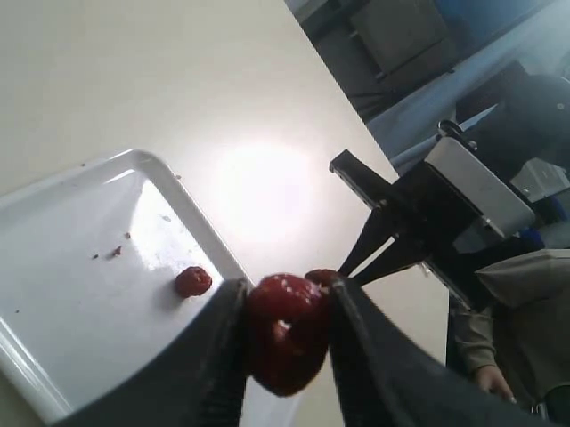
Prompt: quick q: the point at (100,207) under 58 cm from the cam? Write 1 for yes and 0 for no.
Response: 1

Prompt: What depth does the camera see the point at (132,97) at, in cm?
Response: Measured from the camera, the point at (132,97) is 40.7 cm away.

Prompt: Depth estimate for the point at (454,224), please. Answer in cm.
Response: The distance from the camera to the point at (454,224) is 29.6 cm.

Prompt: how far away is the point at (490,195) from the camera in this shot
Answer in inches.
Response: In camera coordinates, the point at (490,195) has a depth of 11.4 in.

